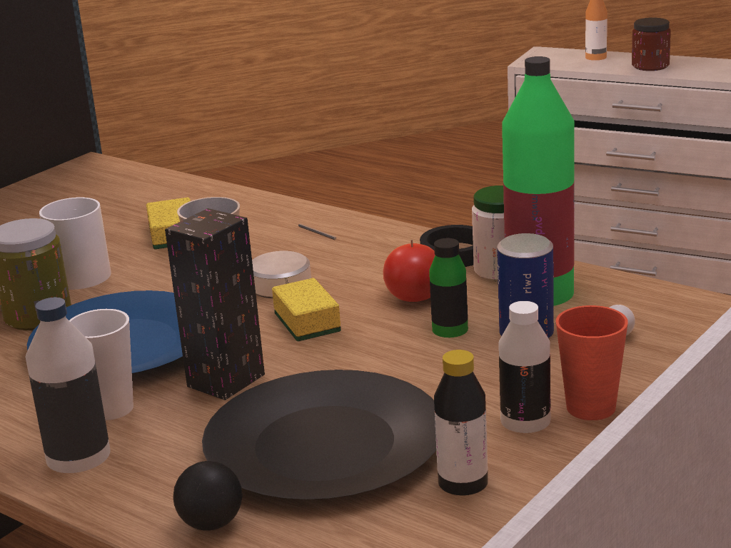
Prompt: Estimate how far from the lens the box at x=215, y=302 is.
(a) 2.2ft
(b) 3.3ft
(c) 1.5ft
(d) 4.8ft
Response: d

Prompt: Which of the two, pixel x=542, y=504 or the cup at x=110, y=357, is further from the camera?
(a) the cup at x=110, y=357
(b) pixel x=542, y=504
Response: a

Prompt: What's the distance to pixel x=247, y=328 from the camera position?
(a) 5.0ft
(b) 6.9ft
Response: a

